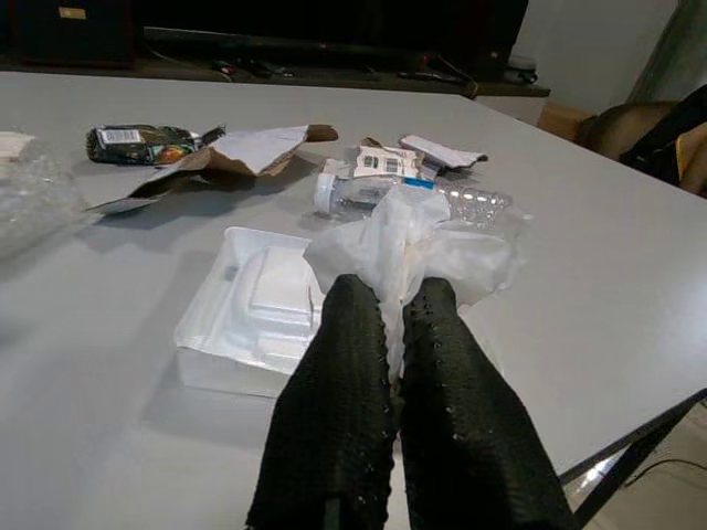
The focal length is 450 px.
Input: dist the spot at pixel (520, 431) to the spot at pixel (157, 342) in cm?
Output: 20.3
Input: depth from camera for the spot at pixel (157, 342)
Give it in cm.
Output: 22.2
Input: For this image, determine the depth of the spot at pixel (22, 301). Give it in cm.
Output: 23.0
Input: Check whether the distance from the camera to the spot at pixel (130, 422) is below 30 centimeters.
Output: Yes.
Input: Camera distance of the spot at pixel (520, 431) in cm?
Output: 6.1
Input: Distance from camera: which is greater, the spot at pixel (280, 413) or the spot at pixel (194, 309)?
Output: spot at pixel (194, 309)
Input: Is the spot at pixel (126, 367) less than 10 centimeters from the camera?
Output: No.
